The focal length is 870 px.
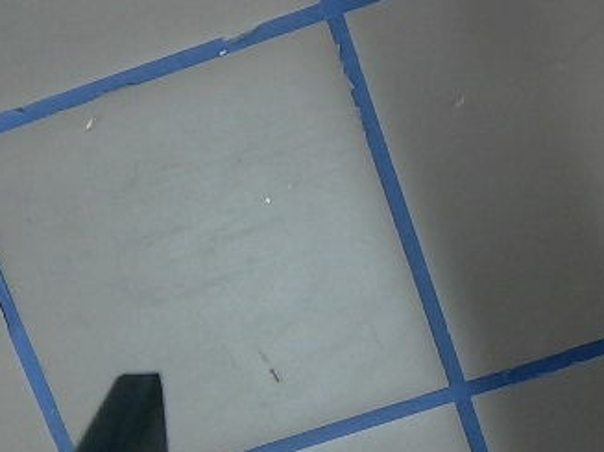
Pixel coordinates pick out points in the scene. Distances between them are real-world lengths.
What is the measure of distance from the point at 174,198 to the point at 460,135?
169 mm

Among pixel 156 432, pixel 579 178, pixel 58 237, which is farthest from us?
pixel 58 237

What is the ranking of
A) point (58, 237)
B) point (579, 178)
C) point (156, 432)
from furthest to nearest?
1. point (58, 237)
2. point (579, 178)
3. point (156, 432)

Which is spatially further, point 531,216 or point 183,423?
point 183,423

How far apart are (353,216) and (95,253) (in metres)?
0.154

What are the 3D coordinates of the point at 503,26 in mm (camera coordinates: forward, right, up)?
(469, 112, 111)

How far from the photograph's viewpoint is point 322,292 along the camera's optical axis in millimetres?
512

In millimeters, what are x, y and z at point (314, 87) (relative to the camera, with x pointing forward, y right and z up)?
(486, 7, 78)

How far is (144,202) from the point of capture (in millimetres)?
509

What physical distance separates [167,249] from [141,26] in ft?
0.425

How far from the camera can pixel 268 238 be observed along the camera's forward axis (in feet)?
1.666

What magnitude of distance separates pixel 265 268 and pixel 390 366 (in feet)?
0.311

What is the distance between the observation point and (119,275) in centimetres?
52.1

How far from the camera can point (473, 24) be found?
47.0 centimetres

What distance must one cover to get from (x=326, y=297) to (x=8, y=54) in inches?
9.01

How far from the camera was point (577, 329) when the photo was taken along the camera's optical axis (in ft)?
1.649

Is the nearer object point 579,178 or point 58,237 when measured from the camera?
point 579,178

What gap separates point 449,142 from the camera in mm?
486

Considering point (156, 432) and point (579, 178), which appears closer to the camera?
point (156, 432)

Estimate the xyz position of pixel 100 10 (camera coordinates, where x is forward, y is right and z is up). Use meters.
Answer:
(0.488, -0.113, 0.121)

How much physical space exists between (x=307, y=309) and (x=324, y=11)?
0.567ft

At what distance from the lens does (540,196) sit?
488 millimetres

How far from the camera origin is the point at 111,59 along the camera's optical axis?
49.3 centimetres
